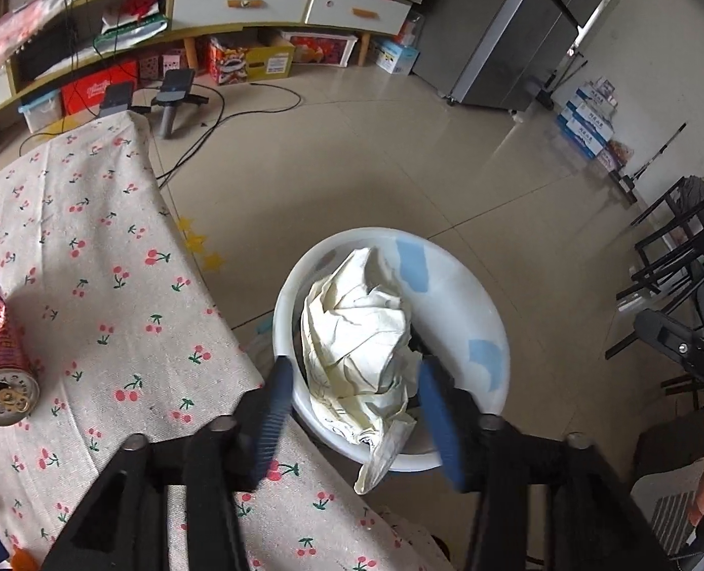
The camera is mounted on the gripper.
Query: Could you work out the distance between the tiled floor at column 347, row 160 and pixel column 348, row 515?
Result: about 32 inches
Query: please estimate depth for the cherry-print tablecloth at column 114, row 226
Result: about 7 inches
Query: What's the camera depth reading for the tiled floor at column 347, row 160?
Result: about 32 inches
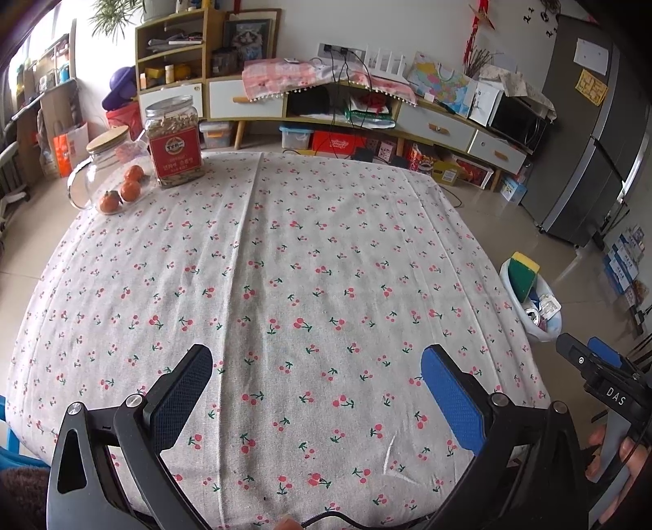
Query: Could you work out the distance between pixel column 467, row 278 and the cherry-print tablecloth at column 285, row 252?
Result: about 10 inches
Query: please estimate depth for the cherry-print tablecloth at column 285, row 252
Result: about 12 inches
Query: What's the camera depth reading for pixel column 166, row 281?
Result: about 10 inches
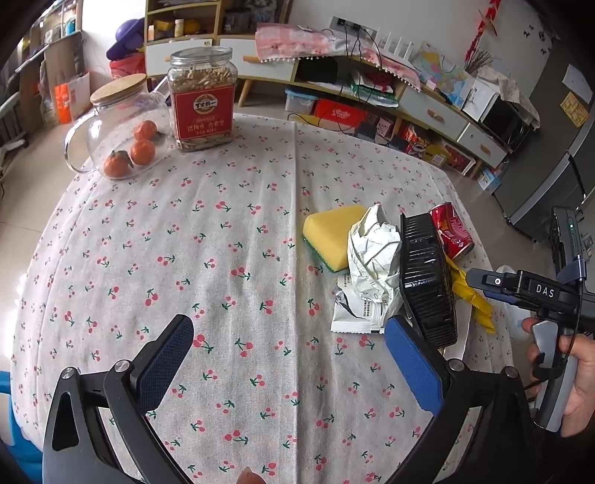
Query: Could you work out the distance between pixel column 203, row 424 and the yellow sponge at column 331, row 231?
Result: about 8 inches
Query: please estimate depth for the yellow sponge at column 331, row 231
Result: about 9 inches
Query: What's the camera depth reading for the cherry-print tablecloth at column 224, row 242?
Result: about 9 inches
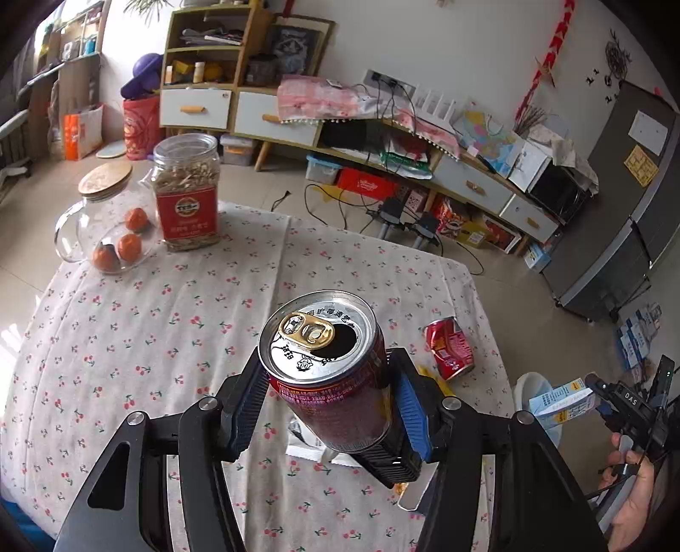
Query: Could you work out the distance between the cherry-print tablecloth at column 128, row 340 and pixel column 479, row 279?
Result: about 52 inches
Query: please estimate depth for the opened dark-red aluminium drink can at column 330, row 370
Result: about 3 inches
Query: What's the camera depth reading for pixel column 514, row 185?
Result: about 45 inches
